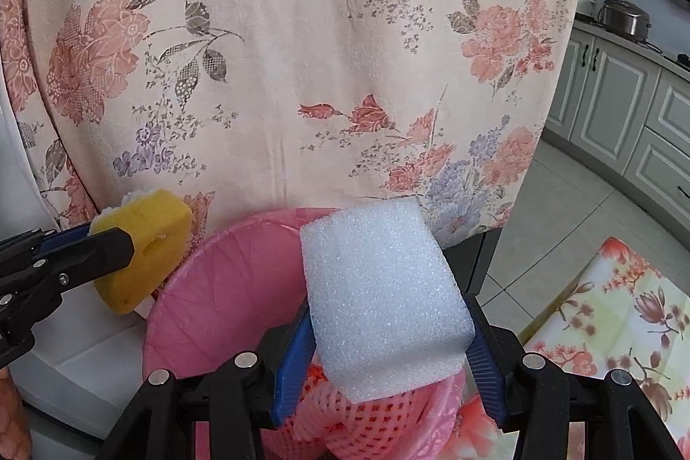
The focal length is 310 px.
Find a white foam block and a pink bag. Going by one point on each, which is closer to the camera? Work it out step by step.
White foam block: pixel (390, 316), depth: about 9.6 cm
Pink bag: pixel (243, 284), depth: about 28.5 cm
Comparison: 9.6 < 28.5
Answer: white foam block
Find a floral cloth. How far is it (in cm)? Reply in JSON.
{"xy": [240, 55], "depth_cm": 20.2}
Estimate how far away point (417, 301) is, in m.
0.099
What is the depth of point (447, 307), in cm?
9.7
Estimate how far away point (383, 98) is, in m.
0.289
